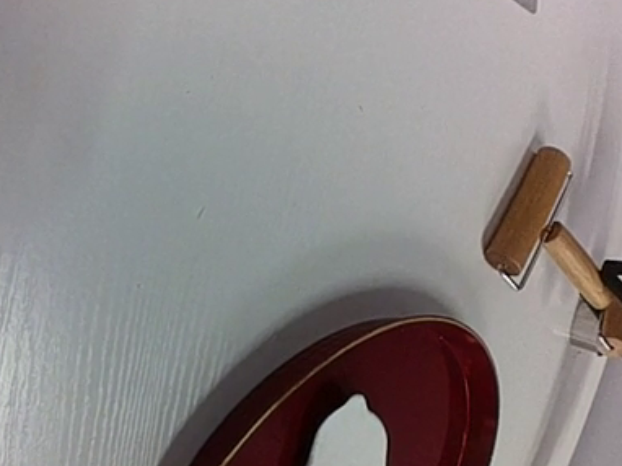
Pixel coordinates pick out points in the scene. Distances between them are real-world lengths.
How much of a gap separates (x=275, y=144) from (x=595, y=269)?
321 mm

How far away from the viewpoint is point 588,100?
1.586ft

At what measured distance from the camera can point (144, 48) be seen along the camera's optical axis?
0.204 metres

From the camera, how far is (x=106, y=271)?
0.210 meters

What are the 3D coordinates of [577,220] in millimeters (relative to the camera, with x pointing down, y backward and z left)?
(-14, -503, -261)

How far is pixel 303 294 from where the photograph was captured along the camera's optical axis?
0.282 meters

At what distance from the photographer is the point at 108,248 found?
20.8 cm

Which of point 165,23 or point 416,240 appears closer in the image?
point 165,23

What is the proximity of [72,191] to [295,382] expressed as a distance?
0.438 feet

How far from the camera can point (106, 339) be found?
21.4 cm

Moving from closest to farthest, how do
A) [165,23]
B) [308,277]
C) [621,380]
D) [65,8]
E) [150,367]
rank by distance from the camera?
[65,8]
[165,23]
[150,367]
[308,277]
[621,380]

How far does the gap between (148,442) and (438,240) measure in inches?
8.45

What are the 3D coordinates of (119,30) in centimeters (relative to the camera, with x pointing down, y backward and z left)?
(-7.9, -19.6, 7.2)

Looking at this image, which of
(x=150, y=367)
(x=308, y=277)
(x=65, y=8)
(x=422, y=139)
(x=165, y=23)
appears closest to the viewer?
(x=65, y=8)

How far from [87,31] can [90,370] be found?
0.136 meters

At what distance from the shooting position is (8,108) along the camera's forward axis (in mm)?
174

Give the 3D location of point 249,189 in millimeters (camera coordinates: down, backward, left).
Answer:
(-19, -249, 27)

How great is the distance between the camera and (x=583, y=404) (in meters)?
0.647

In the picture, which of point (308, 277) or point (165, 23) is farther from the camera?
point (308, 277)

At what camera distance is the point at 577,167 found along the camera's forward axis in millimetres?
482

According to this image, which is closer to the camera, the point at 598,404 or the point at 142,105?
the point at 142,105

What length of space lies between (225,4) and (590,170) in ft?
1.397

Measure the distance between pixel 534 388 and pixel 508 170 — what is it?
242mm
